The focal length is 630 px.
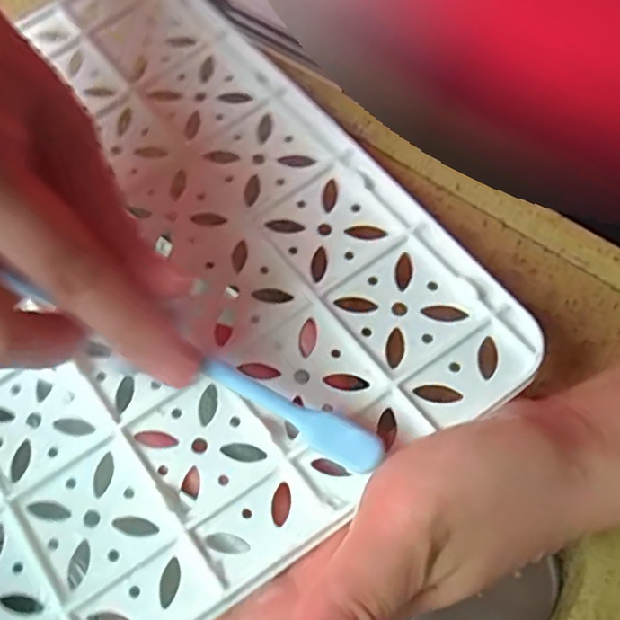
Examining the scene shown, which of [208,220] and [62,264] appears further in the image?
[208,220]

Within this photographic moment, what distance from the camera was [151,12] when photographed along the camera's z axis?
0.906 ft

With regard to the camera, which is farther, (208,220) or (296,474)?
(208,220)

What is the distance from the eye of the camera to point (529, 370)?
0.654ft

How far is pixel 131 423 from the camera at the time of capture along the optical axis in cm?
19.1

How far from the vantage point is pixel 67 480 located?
182 mm

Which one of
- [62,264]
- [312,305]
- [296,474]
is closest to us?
[62,264]

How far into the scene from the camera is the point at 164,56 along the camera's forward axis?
0.268m

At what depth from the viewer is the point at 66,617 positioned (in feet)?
0.520

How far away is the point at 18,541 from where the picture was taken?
172 mm

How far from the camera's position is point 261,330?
0.688 feet

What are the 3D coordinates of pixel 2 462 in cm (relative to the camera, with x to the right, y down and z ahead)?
(-9.7, 4.8, 18.4)

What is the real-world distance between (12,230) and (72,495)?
84 millimetres

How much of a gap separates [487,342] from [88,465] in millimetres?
129

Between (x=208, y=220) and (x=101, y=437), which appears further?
(x=208, y=220)

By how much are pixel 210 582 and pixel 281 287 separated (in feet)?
0.325

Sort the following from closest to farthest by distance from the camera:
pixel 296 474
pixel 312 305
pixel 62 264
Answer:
pixel 62 264
pixel 296 474
pixel 312 305

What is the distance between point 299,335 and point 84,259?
0.260 ft

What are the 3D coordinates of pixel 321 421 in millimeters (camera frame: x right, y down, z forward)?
(2, 33, 180)

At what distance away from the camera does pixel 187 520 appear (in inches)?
6.90

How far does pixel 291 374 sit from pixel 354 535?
6.3cm

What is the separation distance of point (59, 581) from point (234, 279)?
11.2 cm

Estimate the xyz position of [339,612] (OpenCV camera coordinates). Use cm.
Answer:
(0.6, 6.9, 13.9)
